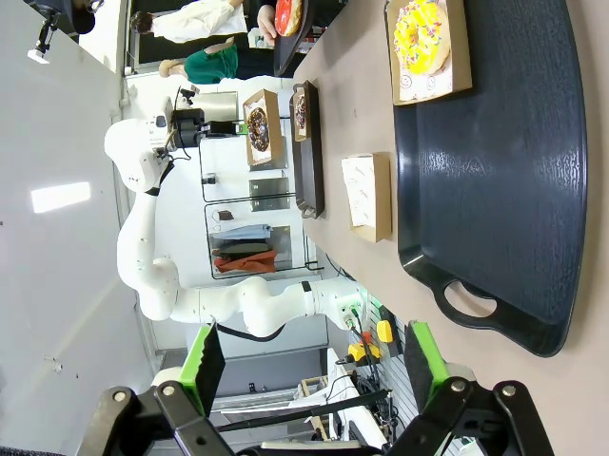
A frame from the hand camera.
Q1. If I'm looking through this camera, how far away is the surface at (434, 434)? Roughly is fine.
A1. It's about 7 centimeters away.

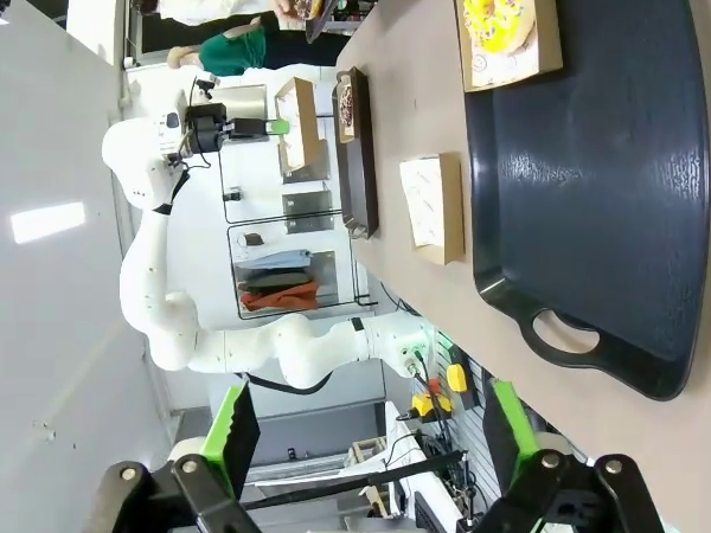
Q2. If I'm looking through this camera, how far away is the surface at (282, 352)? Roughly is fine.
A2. It's about 103 centimeters away.

